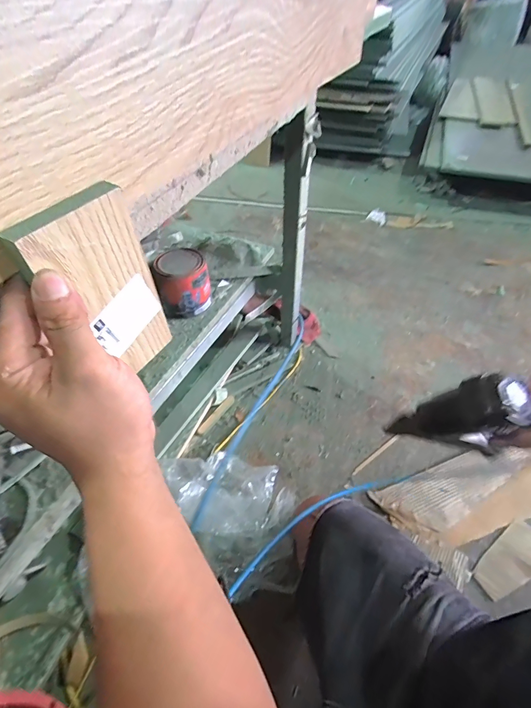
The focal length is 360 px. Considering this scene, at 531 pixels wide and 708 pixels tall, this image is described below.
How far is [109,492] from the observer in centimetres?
20.0

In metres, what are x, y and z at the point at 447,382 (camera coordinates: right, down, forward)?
(0.539, 0.085, 1.061)

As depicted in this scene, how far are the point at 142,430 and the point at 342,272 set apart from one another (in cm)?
131.4

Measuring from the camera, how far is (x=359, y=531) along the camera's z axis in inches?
23.46

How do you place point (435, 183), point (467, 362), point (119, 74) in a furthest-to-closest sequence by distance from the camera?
point (435, 183), point (467, 362), point (119, 74)

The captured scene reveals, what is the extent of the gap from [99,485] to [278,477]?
72.8 cm

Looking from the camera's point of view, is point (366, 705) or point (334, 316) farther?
point (334, 316)

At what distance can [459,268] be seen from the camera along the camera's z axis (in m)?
1.377

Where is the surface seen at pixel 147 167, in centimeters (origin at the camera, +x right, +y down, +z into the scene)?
(-8.3, -13.2, 25.3)

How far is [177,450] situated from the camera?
876mm

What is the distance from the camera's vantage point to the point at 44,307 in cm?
19.6

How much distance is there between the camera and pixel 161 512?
217mm

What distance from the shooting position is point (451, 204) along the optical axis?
1.697m

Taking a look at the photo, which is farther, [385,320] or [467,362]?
[385,320]

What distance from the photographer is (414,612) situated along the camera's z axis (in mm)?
463

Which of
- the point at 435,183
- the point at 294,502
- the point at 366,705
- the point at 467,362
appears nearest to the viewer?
the point at 366,705

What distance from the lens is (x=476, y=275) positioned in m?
1.366

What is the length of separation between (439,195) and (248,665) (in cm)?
200.8

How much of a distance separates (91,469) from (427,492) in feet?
2.762

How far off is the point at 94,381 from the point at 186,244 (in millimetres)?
897

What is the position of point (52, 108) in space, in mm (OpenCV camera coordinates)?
(-111, -127, 186)

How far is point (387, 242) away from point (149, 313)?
1.527 m

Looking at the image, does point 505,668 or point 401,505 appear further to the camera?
point 401,505
